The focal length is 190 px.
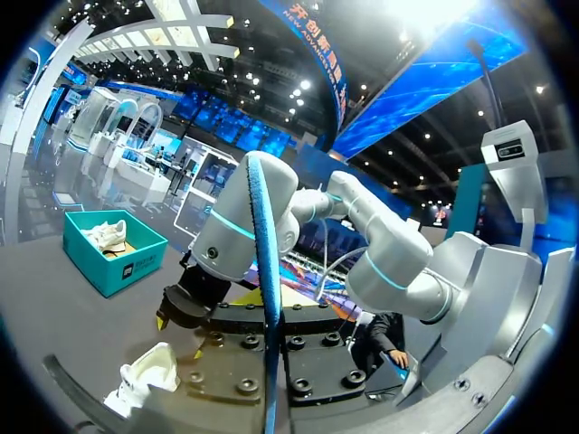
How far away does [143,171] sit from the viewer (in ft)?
12.962

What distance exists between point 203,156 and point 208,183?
93.7cm

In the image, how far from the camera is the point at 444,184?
514.4 centimetres

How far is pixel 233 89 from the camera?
5.622 meters

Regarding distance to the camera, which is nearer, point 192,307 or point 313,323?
point 313,323

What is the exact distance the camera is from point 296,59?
3478 millimetres

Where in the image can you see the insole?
(266, 298)

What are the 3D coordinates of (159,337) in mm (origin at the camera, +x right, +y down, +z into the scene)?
(-343, 339, 370)

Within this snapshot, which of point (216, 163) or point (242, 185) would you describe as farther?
point (216, 163)

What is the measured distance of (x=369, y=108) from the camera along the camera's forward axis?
12.277 ft

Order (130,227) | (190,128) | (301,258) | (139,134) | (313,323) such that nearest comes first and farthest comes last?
1. (313,323)
2. (130,227)
3. (301,258)
4. (139,134)
5. (190,128)

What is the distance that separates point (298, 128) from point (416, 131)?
4247 millimetres

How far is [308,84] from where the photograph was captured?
4.238 meters

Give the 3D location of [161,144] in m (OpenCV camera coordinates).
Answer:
(-4.393, -2.610, 5.570)

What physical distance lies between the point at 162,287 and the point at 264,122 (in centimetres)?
707.5

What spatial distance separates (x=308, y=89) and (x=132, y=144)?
17.811ft

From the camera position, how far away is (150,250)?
56.7 centimetres

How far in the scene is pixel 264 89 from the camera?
517.6 cm
